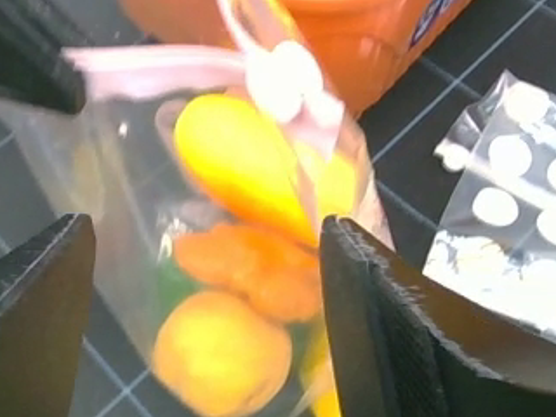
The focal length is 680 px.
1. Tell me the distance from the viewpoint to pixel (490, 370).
7.5 centimetres.
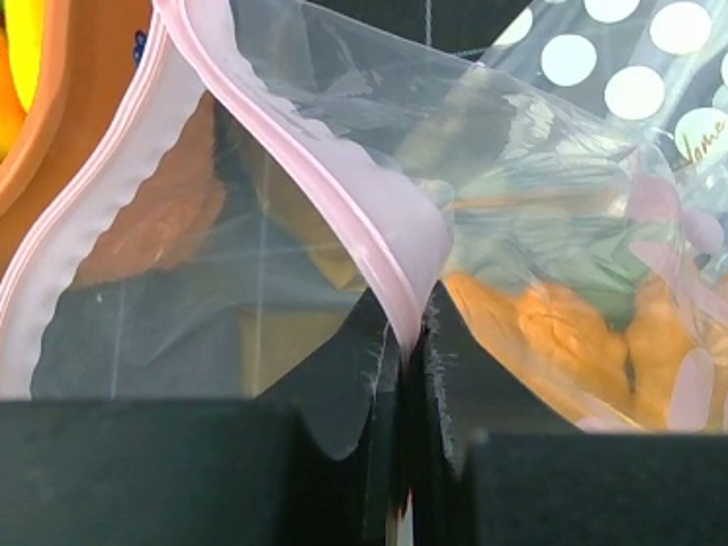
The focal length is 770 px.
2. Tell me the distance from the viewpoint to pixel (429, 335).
11.0 centimetres.
